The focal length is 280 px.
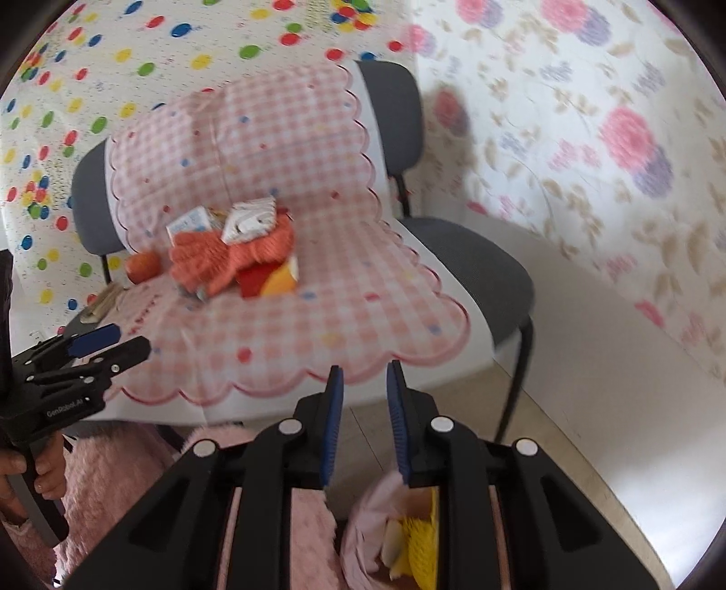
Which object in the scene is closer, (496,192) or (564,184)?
(564,184)

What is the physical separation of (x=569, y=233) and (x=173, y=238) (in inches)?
27.13

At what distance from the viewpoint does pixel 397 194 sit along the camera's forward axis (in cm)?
55.3

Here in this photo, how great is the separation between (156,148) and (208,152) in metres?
0.12

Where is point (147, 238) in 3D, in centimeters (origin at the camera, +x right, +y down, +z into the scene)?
(-45.6, -14.5, 45.2)

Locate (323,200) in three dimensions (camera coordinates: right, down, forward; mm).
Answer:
(-75, -206, 516)

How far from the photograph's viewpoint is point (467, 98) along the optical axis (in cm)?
51.6

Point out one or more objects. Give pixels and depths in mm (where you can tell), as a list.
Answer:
- floral wall (590,159)
- glove (213,259): 342 mm
- pink-lined bin (368,536): 274 mm

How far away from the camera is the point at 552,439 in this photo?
21.57 inches

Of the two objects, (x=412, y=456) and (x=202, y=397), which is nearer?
(x=412, y=456)

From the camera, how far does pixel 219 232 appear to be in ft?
1.16

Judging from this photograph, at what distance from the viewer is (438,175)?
0.76 metres

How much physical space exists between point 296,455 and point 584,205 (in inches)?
22.57

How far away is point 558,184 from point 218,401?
0.65 m

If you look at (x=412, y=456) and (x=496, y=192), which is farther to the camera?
(x=496, y=192)

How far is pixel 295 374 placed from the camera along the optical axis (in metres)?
0.24

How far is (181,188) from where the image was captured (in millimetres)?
412

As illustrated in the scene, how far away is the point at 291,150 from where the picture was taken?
45.1 cm
